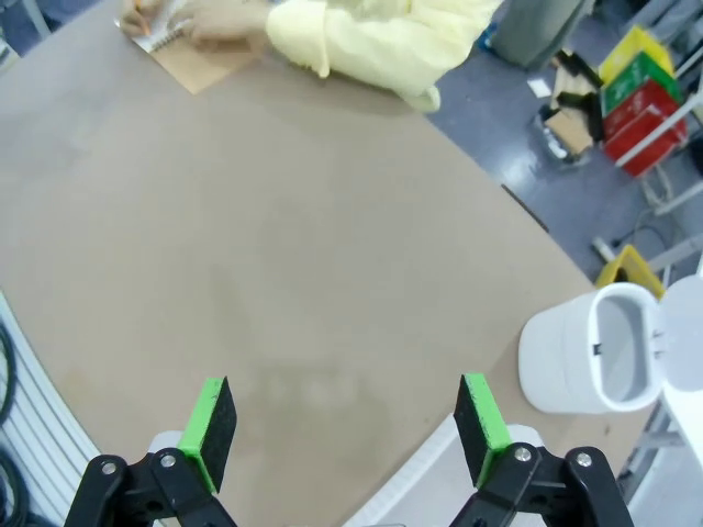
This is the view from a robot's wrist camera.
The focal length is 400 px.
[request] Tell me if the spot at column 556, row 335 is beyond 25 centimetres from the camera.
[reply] yes
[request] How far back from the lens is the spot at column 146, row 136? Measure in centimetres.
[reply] 46.2
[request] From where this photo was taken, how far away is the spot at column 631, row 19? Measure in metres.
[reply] 2.517
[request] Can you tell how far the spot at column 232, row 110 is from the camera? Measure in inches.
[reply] 19.4
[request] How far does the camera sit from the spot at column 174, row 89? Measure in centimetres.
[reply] 48.9
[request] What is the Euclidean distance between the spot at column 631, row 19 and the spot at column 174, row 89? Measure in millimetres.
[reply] 4127
